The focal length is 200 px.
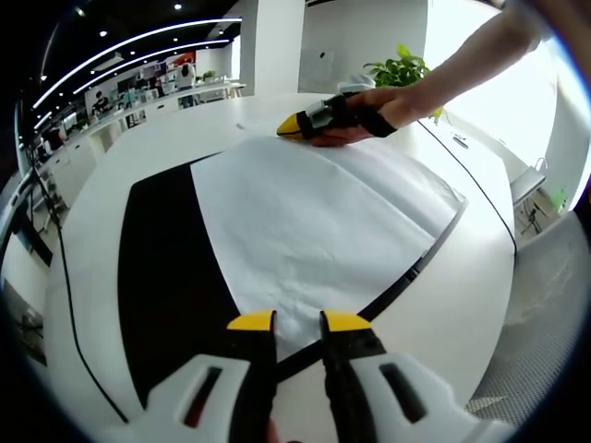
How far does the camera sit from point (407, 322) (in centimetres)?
11.8

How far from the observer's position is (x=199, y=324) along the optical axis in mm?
110

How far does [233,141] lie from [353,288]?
0.33 meters

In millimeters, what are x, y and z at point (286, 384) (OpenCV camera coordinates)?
(-7, 100, 88)

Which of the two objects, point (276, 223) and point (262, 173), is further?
point (262, 173)

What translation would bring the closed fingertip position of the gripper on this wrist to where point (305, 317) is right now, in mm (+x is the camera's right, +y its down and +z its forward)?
(1, 6, 5)

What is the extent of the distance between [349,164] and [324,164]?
37 millimetres

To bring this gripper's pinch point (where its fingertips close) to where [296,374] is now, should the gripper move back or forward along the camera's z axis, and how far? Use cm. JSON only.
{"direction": "back", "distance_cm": 2.2}

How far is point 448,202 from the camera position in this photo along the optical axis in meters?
0.22

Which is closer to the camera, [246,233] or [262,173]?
[246,233]

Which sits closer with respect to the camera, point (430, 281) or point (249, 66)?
point (430, 281)

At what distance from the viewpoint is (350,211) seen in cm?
19.6

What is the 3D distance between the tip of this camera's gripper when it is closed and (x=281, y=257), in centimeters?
5.3

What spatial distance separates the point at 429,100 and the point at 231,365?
0.34 metres

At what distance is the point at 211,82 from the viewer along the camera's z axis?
3.17 meters

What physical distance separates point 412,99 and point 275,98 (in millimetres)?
741

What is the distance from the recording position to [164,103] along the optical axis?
1.43 metres

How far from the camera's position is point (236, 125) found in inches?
16.90

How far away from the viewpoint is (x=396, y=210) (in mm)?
199

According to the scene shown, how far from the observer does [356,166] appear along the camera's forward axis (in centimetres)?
26.2

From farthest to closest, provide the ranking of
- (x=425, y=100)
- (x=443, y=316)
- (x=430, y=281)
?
(x=425, y=100) → (x=430, y=281) → (x=443, y=316)

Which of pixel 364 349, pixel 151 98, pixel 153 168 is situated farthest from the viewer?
pixel 151 98

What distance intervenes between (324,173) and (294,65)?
3.01 metres

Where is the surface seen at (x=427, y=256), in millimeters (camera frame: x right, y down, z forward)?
(131, 35, 165)

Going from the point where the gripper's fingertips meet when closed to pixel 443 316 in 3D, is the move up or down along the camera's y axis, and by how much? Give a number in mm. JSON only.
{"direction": "down", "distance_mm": 23}

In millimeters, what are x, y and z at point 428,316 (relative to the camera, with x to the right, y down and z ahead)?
(107, 78, 120)

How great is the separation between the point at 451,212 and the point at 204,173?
348mm
